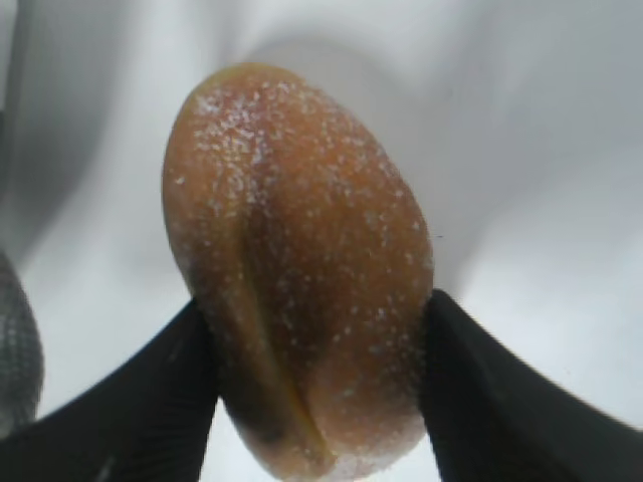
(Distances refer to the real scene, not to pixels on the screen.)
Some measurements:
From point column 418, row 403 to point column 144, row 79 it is 12.4 cm.
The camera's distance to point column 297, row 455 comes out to 10.7 cm.
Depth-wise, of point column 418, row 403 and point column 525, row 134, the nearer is point column 418, row 403.
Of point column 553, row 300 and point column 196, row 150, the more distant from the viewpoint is point column 553, row 300.
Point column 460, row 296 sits 15.2 cm from the camera.
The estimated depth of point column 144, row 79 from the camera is 15.6 cm.
